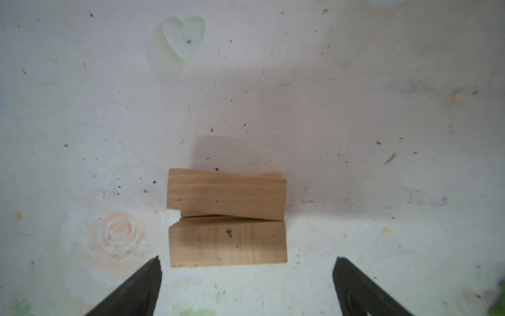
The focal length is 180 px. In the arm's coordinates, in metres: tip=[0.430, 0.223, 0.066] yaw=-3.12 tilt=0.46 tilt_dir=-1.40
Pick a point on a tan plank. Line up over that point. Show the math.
Tan plank: pixel (207, 241)
Where the gripper would land: (248, 252)
Gap right in the image ≈ -0.026 m
Gap up in the image ≈ 0.006 m
Image right, in the arm's axes = (cos(yaw), sin(yaw)) = (cos(-3.12), sin(-3.12)) = (-1.000, -0.022)
Image up, in the arm's axes = (-sin(yaw), cos(yaw)) = (0.022, -1.000)
Move = gap right × image right + gap up × image up = -0.026 × (-1.000, -0.022) + 0.006 × (0.022, -1.000) = (0.026, -0.005) m
Goal = tip + move = (0.430, 0.223) + (0.026, -0.005) = (0.456, 0.218) m
Length of the move = √(0.026² + (-0.005)²) = 0.026 m
Lined up already (within 0.02 m)? 0.026 ≥ 0.02, so no
